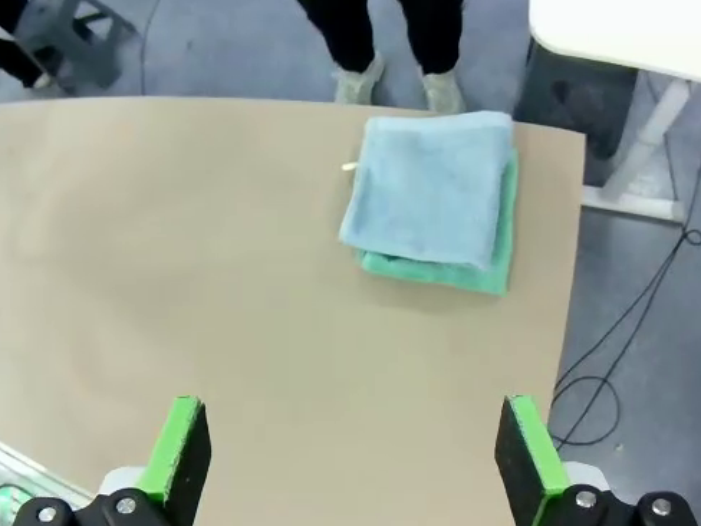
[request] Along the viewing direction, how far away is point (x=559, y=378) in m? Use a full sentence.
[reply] From the viewpoint of this photo, point (x=559, y=378) is 1.352 m away.
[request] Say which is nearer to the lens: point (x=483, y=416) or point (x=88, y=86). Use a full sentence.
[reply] Comparing point (x=483, y=416) with point (x=88, y=86), the nearer to the camera is point (x=483, y=416).
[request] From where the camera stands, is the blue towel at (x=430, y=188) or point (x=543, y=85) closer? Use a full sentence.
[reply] Of the blue towel at (x=430, y=188) and point (x=543, y=85), the shallower in depth is the blue towel at (x=430, y=188).
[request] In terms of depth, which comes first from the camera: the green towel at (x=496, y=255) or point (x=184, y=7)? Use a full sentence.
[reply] For the green towel at (x=496, y=255) versus point (x=184, y=7), closer to the camera is the green towel at (x=496, y=255).
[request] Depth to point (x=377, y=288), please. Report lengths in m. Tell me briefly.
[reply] The z-distance from the camera to point (x=377, y=288) is 0.609 m.
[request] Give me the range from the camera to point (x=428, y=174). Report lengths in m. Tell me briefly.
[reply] The camera is separated from point (x=428, y=174) by 0.587 m.
